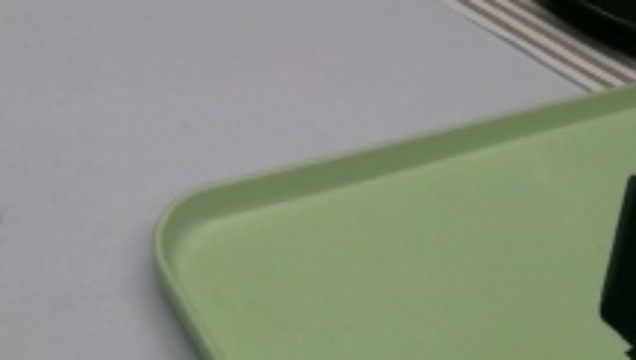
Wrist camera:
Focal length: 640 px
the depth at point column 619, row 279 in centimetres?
roughly 9.4 centimetres
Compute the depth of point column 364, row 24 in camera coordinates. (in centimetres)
roughly 41.3 centimetres
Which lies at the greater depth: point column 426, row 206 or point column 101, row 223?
point column 426, row 206
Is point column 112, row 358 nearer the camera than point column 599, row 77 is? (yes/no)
yes
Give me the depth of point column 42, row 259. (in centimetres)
roughly 20.9 centimetres
